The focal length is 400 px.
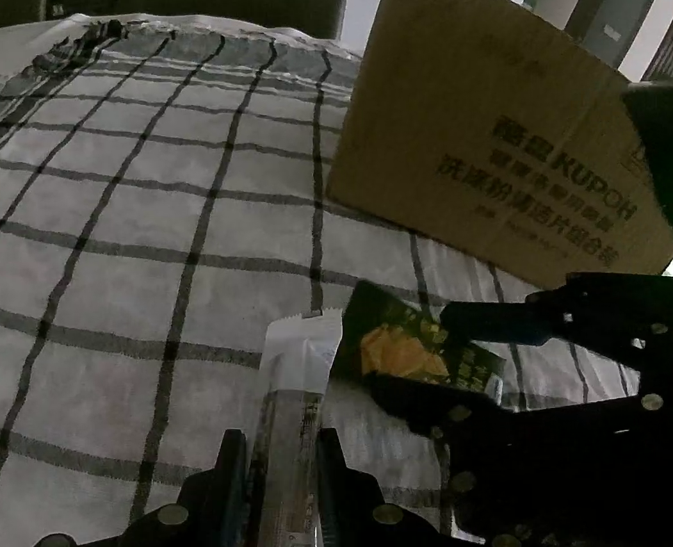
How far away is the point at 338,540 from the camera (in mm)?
67

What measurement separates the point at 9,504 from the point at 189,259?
134 millimetres

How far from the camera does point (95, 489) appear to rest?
0.102 metres

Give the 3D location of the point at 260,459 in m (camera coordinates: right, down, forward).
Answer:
(-0.021, 0.054, 0.104)

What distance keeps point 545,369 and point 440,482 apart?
104mm

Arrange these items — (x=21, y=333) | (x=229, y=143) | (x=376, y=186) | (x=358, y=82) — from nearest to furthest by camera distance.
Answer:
(x=21, y=333) → (x=358, y=82) → (x=376, y=186) → (x=229, y=143)

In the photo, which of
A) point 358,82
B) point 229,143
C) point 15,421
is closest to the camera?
point 15,421

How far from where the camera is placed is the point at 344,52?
0.460 m

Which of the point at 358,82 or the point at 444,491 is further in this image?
the point at 358,82

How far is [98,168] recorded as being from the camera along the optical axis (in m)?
0.204

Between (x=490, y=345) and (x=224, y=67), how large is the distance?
0.336 m

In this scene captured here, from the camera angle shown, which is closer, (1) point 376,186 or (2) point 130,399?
(2) point 130,399

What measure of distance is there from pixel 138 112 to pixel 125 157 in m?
0.064

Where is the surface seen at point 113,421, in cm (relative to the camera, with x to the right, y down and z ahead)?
(-8.1, 5.2, 12.0)

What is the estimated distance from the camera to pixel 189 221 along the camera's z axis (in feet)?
0.635

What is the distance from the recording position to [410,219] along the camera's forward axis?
22.9 cm

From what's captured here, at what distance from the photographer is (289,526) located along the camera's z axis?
0.089 m

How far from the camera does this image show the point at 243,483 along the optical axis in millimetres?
95

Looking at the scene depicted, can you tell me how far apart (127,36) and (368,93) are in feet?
1.223

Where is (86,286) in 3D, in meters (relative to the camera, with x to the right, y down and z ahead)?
(-0.111, 0.002, 0.152)

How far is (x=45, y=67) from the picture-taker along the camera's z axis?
0.288 m

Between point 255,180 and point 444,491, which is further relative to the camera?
point 255,180

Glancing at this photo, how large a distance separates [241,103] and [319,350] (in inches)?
9.56
